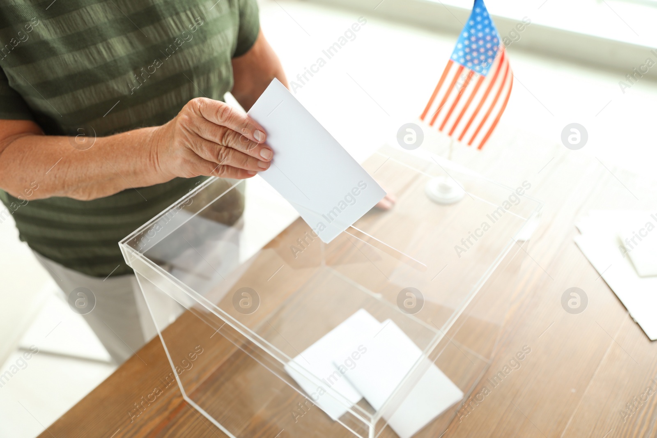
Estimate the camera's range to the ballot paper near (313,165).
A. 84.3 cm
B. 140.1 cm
A
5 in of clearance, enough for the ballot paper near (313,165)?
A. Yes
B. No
A
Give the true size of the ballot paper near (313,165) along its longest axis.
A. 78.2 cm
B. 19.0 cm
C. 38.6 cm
B
